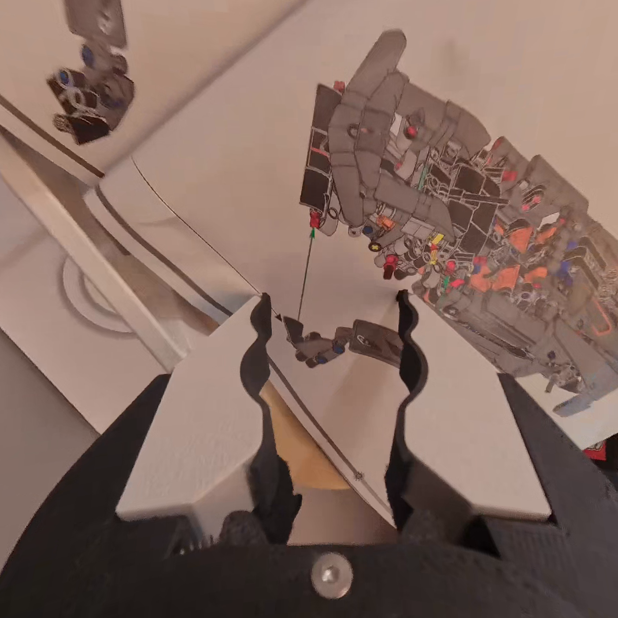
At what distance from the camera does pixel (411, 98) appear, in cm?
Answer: It's roughly 11.6 cm from the lens.
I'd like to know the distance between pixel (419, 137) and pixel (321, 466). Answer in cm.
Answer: About 15.3 cm.
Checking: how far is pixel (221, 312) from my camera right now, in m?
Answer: It's about 0.144 m away.
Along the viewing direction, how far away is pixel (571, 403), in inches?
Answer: It's 6.6 in away.
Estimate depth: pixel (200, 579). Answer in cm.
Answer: The camera is 4.8 cm from pixel (200, 579).
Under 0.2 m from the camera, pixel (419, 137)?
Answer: Yes.
